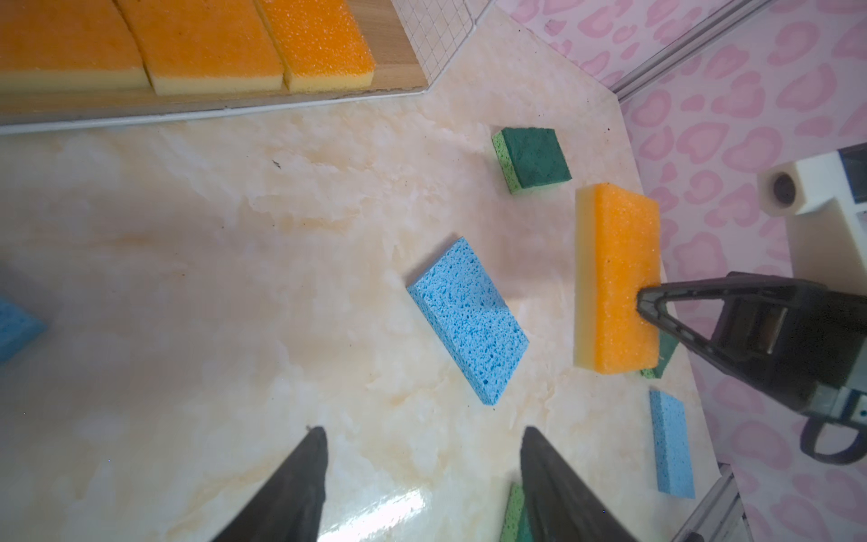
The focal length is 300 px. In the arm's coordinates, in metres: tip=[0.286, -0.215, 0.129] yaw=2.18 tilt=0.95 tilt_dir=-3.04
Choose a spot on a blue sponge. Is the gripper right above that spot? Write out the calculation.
Blue sponge: pixel (459, 300)
Going straight down, the gripper lands at: (310, 413)
Error right in the image ≈ 0.111 m
Error up in the image ≈ 0.079 m
Image right, in the arm's axes = (cos(yaw), sin(yaw)) = (cos(2.18), sin(2.18)) = (-0.572, 0.820)
Image up, in the arm's axes = (-sin(yaw), cos(yaw)) = (-0.820, -0.572)
Move = error right × image right + error up × image up = 0.111 × (-0.572, 0.820) + 0.079 × (-0.820, -0.572) = (-0.128, 0.046) m
Goal = tip + move = (0.286, -0.215) + (-0.128, 0.046) = (0.158, -0.169) m
Distance to move = √((-0.128)² + 0.046²) = 0.136 m
Lined up (within 0.02 m)? 0.136 ≥ 0.02, so no
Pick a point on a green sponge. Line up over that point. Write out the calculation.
Green sponge: pixel (528, 151)
Going straight down, the gripper lands at: (310, 413)
Error right in the image ≈ 0.221 m
Error up in the image ≈ 0.263 m
Image right, in the arm's axes = (cos(yaw), sin(yaw)) = (cos(2.18), sin(2.18)) = (-0.572, 0.820)
Image up, in the arm's axes = (-sin(yaw), cos(yaw)) = (-0.820, -0.572)
Move = error right × image right + error up × image up = 0.221 × (-0.572, 0.820) + 0.263 × (-0.820, -0.572) = (-0.342, 0.031) m
Goal = tip + move = (0.286, -0.215) + (-0.342, 0.031) = (-0.056, -0.184) m
Distance to move = √((-0.342)² + 0.031²) = 0.343 m
Lined up already (within 0.02 m)? 0.343 ≥ 0.02, so no
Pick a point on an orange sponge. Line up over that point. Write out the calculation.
Orange sponge: pixel (618, 217)
Going straight down, the gripper lands at: (310, 413)
Error right in the image ≈ 0.166 m
Error up in the image ≈ 0.119 m
Image right, in the arm's axes = (cos(yaw), sin(yaw)) = (cos(2.18), sin(2.18)) = (-0.572, 0.820)
Image up, in the arm's axes = (-sin(yaw), cos(yaw)) = (-0.820, -0.572)
Move = error right × image right + error up × image up = 0.166 × (-0.572, 0.820) + 0.119 × (-0.820, -0.572) = (-0.193, 0.068) m
Goal = tip + move = (0.286, -0.215) + (-0.193, 0.068) = (0.093, -0.147) m
Distance to move = √((-0.193)² + 0.068²) = 0.205 m
Lined up already (within 0.02 m)? 0.205 ≥ 0.02, so no
